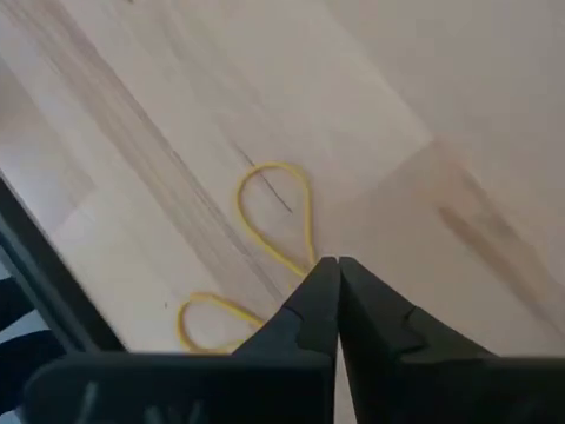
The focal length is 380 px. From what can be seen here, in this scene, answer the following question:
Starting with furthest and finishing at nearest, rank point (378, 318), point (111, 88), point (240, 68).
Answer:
point (111, 88), point (240, 68), point (378, 318)

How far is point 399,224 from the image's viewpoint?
157 mm

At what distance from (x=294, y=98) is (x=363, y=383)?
12.1 centimetres

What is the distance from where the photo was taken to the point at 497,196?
5.71 inches

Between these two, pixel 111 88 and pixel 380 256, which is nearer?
pixel 380 256

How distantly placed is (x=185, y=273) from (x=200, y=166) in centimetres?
5.3

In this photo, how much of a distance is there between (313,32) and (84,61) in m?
0.116

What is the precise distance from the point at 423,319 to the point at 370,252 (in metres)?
0.097

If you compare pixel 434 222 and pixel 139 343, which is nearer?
pixel 434 222

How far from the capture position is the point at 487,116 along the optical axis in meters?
0.143

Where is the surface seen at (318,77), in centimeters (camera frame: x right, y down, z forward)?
(1.5, -5.7, 16.0)

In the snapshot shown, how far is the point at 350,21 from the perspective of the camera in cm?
15.4

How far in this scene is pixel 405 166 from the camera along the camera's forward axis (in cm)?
15.4

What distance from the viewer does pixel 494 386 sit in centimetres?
3.4

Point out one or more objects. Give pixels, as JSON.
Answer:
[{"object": "thin yellow rubber band", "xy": [277, 211]}, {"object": "narrow waist", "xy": [311, 262]}]

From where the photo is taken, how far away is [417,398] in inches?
2.00

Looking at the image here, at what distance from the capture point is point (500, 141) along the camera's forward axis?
5.61 inches

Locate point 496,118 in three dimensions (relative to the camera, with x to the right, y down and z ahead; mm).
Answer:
(82, -36, 142)
